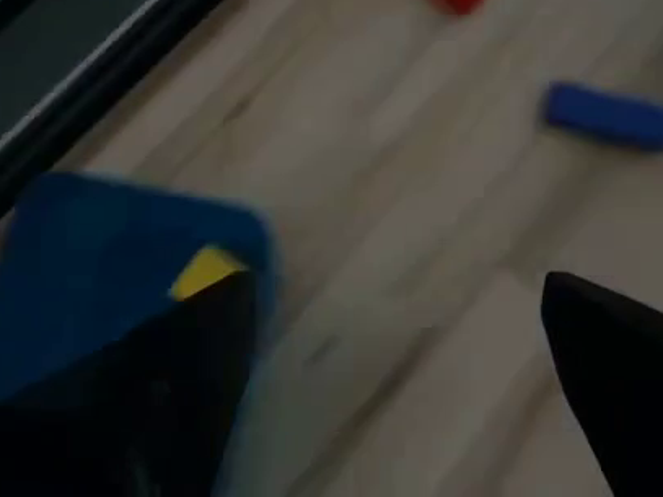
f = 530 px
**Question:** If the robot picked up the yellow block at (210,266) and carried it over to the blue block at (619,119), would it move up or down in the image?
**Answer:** Up

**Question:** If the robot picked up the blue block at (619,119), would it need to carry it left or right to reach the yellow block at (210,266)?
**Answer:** Left

